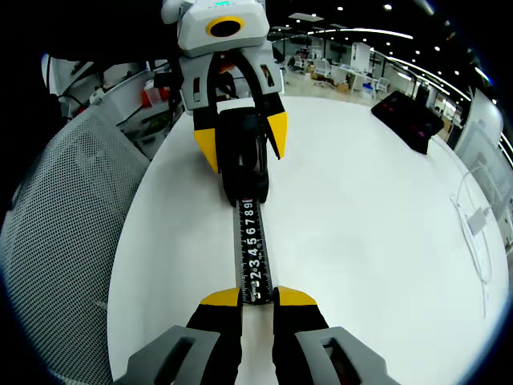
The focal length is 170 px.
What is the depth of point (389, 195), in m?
0.18
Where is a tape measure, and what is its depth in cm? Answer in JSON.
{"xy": [255, 282], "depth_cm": 11.7}
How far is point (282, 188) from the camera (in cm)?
20.0
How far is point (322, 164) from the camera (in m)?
0.23
